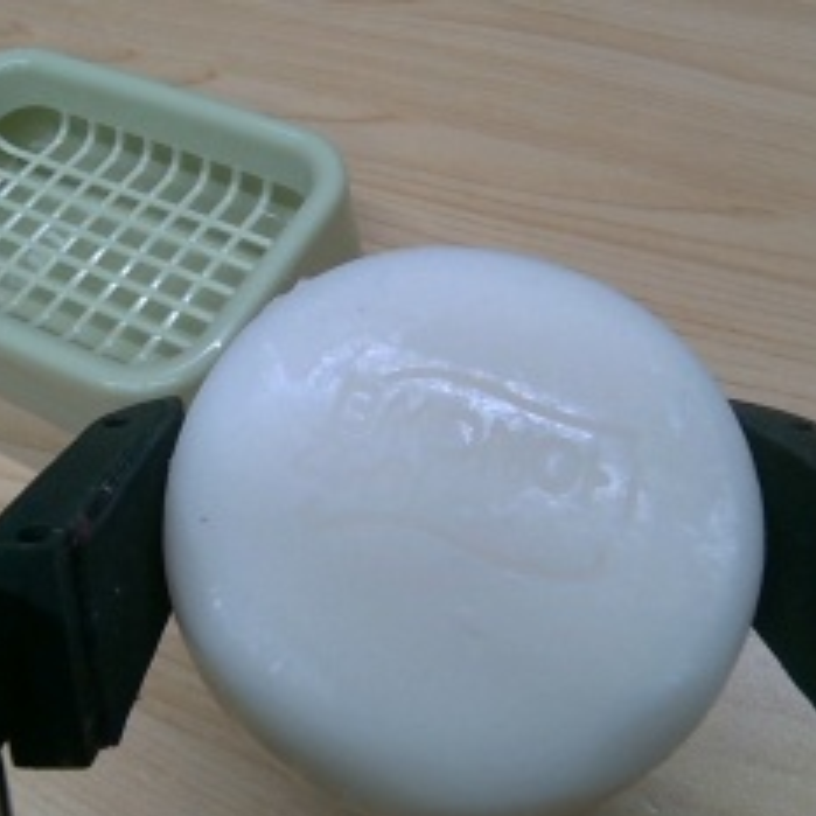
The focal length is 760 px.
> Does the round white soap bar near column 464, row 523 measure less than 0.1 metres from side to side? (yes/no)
yes
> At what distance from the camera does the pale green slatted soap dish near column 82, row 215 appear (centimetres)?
Somewhere near 20.5 centimetres.
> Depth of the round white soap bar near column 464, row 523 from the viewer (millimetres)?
Its depth is about 74 millimetres.
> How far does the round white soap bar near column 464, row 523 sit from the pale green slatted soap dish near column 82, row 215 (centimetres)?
Roughly 17.2 centimetres.
